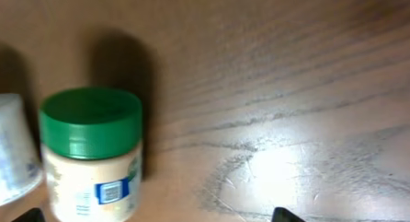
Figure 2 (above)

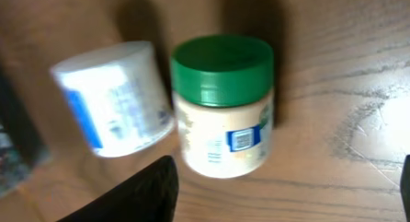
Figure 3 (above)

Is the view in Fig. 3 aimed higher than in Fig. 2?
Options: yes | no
no
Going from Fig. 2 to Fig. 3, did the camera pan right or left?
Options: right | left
left
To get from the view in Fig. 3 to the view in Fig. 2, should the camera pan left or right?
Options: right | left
right
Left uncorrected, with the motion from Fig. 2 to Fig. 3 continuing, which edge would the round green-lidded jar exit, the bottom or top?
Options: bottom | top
top
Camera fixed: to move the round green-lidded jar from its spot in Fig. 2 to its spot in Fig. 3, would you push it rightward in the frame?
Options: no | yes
yes
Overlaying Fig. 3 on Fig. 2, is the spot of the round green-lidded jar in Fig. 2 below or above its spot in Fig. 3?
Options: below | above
below
